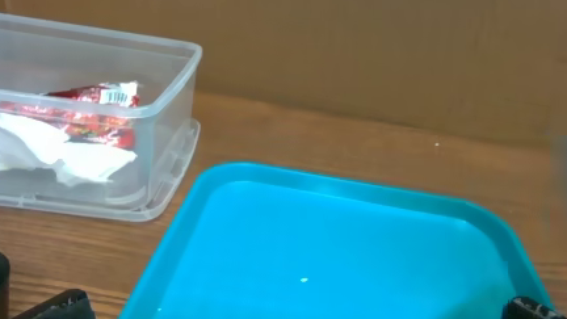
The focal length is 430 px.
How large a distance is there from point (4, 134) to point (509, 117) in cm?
59.1

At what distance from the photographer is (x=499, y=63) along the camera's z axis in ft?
1.807

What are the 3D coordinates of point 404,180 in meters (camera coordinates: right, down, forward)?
(0.138, 0.024, 0.479)

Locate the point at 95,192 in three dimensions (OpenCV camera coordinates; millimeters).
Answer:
(-159, 28, 365)

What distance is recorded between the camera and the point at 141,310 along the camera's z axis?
10.84 inches

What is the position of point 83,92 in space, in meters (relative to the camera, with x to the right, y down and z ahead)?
(-0.208, -0.070, 0.452)

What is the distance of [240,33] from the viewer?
1.871 ft

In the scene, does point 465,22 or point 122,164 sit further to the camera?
point 465,22

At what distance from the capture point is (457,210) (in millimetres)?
416

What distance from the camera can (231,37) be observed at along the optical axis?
575 millimetres

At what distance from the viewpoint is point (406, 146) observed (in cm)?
55.2

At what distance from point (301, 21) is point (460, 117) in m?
0.259

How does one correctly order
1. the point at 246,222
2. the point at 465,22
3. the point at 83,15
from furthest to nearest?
the point at 83,15 → the point at 465,22 → the point at 246,222

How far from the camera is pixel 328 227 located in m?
0.385

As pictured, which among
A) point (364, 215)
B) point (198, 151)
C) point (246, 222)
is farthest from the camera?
point (198, 151)

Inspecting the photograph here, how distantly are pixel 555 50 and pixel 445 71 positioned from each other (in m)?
0.140

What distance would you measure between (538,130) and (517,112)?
0.148 ft

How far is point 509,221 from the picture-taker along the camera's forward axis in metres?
0.436

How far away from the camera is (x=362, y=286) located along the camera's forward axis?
32.8cm

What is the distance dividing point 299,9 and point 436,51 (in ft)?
0.612

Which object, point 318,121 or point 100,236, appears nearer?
point 100,236

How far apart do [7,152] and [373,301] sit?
313mm

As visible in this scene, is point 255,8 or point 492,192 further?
point 255,8
